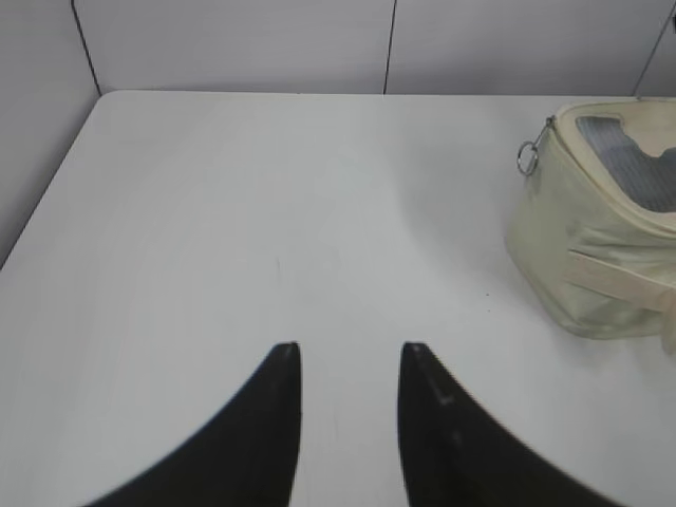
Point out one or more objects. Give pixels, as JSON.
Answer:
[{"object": "silver ring", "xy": [527, 157]}]

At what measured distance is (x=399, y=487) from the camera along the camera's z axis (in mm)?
310

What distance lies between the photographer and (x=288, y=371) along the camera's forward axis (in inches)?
3.96

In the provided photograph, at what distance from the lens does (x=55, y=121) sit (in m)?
0.554

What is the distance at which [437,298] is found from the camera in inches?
16.53

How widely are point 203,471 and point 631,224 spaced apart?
324 mm

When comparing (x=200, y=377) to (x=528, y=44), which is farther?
(x=528, y=44)

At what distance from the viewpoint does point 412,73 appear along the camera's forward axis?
2.282ft

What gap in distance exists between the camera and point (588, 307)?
15.18 inches

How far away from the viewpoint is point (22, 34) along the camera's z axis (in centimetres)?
49.0

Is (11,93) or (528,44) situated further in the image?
(528,44)

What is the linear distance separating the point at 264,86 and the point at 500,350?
1.523 feet

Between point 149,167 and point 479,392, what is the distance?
1.260 ft

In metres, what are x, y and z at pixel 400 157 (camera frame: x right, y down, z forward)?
(0.065, -0.089, 0.566)

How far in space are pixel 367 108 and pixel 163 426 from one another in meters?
0.442

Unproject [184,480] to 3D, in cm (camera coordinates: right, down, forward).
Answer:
(-2.0, 3.1, 6.7)

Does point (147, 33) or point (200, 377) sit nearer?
point (200, 377)

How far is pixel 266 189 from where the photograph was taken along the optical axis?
514 millimetres
